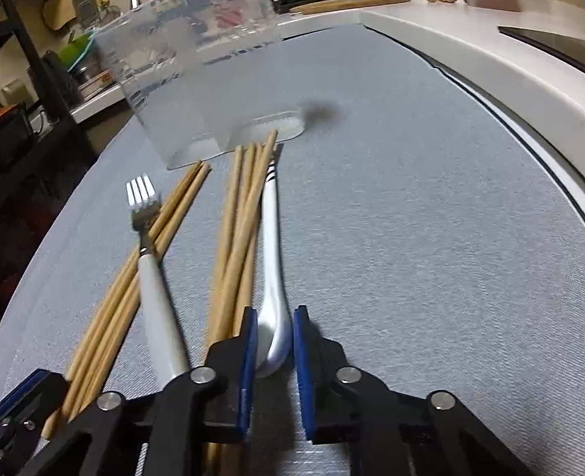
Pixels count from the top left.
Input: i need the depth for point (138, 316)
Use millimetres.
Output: Approximately 156mm.
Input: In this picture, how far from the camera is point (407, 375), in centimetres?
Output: 10.2cm or so.
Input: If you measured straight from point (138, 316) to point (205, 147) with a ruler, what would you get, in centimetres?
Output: Somewhere around 16.7cm.
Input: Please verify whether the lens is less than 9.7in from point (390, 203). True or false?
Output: true
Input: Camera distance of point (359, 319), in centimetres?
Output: 12.5cm, roughly.
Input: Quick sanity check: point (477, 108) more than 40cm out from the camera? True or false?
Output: false
